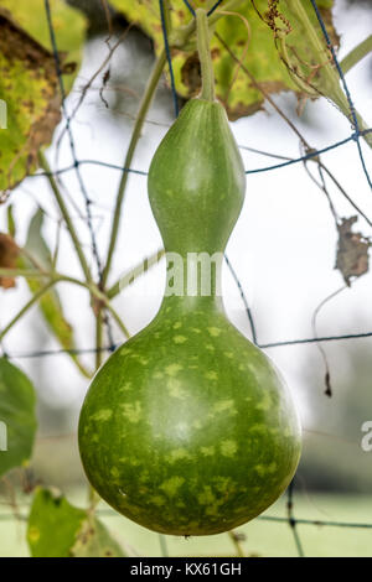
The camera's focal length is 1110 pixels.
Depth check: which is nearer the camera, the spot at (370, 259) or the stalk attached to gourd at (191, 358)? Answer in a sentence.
Of the spot at (370, 259) and the stalk attached to gourd at (191, 358), nearest the camera position is the stalk attached to gourd at (191, 358).
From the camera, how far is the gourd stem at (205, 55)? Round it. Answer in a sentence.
Relative to the camera, the gourd stem at (205, 55) sits at a depth of 25 in.
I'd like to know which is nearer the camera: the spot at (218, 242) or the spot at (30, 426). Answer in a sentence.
Measured from the camera, the closer of the spot at (218, 242) and the spot at (30, 426) is the spot at (218, 242).
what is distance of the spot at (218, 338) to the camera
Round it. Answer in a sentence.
From the viewpoint of this photo, the spot at (218, 338) is 25 in away.
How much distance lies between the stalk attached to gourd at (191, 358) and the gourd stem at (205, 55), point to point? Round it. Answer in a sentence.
The vector from the stalk attached to gourd at (191, 358) to the gourd stem at (205, 55) has a length of 7 in.
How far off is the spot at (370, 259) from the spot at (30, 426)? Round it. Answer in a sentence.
In the real scene, the spot at (30, 426) and the spot at (370, 259) are separated by 11 in, point to point.
